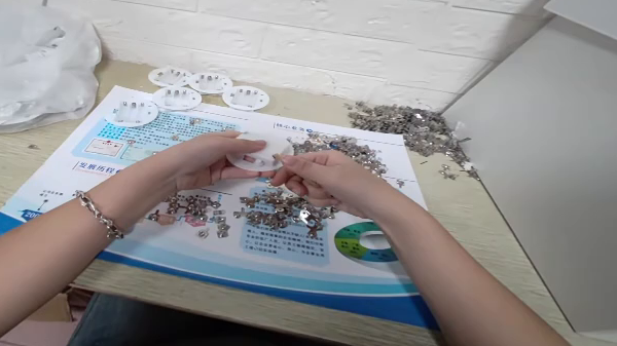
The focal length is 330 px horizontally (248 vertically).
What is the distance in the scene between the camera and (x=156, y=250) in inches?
11.73

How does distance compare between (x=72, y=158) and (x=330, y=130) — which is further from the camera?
(x=330, y=130)

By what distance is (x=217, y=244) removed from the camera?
0.323m

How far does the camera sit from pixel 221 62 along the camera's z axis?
48.2cm

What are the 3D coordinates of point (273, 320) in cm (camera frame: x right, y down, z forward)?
(-3.3, 15.1, 30.5)

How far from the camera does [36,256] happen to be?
0.697 feet

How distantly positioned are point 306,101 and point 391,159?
0.169 meters

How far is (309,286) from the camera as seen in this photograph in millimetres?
331

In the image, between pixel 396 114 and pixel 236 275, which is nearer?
pixel 236 275

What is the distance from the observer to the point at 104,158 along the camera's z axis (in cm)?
33.6

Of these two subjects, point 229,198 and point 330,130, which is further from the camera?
point 330,130

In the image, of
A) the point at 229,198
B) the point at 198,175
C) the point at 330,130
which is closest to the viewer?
the point at 198,175

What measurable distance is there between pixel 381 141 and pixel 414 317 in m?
0.261

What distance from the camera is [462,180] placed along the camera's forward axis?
0.500 meters

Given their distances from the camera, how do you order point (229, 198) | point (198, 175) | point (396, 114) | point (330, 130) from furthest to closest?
point (396, 114)
point (330, 130)
point (229, 198)
point (198, 175)

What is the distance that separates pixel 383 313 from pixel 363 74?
0.388 m

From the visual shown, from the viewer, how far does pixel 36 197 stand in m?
0.285

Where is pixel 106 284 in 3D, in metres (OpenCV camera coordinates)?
(-0.167, 0.123, 0.271)

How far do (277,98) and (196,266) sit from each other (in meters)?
0.347

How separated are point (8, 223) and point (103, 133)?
0.157 m

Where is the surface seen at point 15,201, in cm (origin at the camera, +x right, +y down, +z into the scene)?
(-28.4, 4.4, 27.6)

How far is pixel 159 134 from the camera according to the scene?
387mm

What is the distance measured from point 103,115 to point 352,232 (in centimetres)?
34.3
